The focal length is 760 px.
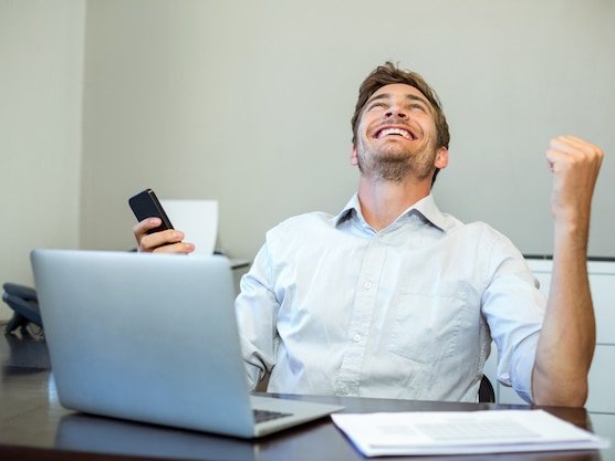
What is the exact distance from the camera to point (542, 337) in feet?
4.33

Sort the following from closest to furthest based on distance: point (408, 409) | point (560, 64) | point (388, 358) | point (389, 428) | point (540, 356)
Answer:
point (389, 428), point (408, 409), point (540, 356), point (388, 358), point (560, 64)

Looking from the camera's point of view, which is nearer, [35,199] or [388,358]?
[388,358]

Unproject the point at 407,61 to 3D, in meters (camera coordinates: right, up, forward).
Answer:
(0.41, 0.69, 3.08)

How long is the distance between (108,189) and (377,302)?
6.63 ft

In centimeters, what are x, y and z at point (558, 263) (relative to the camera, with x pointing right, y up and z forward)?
(42, -6, 127)

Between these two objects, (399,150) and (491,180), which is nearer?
(399,150)

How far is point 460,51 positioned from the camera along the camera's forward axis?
304 cm

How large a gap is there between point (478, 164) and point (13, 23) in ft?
6.28

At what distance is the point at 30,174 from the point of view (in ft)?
10.1

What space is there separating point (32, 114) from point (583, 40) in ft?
7.30

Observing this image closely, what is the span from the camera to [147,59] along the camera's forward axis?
10.9 feet

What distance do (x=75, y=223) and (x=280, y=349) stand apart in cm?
191

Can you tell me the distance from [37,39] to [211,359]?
2597mm

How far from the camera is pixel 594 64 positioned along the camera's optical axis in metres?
2.93

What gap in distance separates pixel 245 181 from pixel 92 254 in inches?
90.2

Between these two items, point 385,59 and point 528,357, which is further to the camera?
point 385,59

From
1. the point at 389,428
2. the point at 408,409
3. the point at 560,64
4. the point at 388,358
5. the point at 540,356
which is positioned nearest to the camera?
the point at 389,428

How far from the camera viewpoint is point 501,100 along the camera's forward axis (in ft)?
9.84

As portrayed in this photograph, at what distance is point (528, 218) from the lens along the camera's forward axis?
295cm

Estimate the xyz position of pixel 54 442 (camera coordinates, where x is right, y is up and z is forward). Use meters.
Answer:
(-0.29, -0.24, 0.87)

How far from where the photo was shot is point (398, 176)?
1901 mm

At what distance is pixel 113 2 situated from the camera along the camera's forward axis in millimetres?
3359
